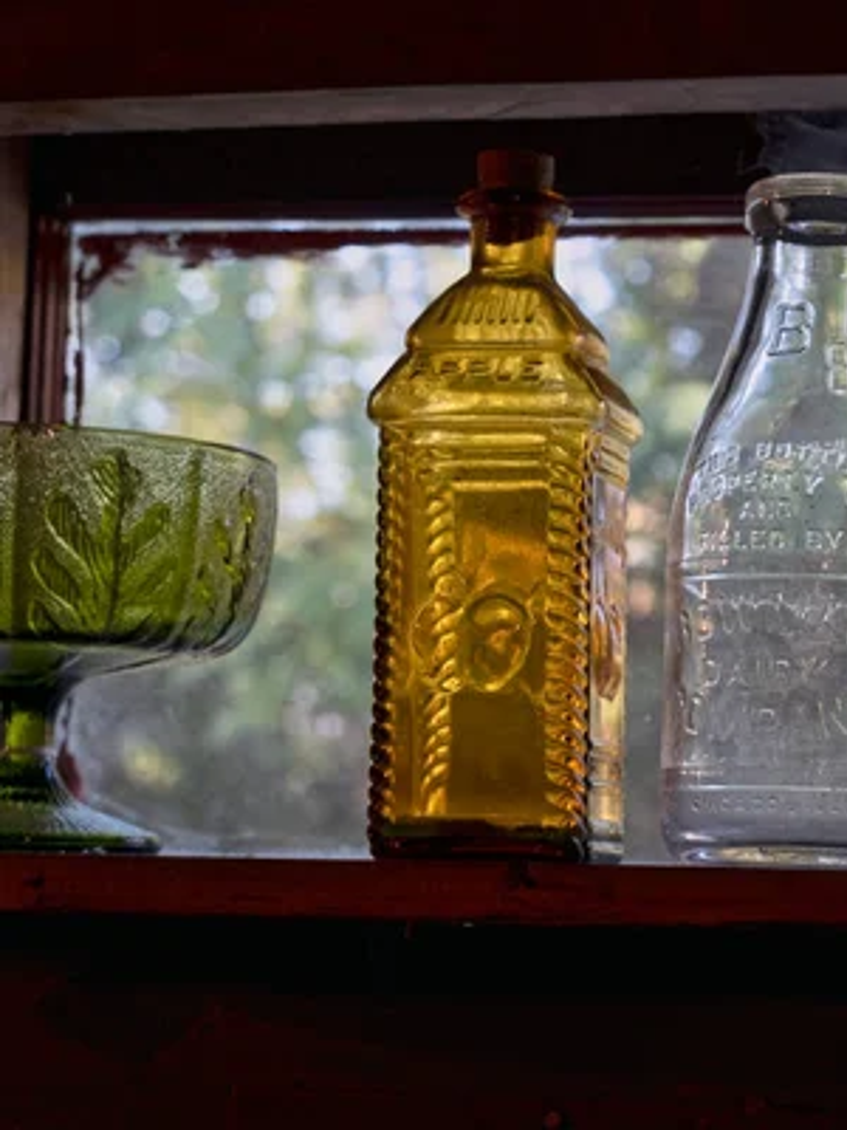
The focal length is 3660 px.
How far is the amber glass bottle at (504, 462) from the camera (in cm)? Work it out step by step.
Edges: (504, 148), (504, 856)
Real size ≈ 24.1 cm
Size in the image = 856 − 148 = 708 px
Distance from the camera = focal length × real size ÷ size in the image = 3660 × 24.1 ÷ 708 = 124.6 cm
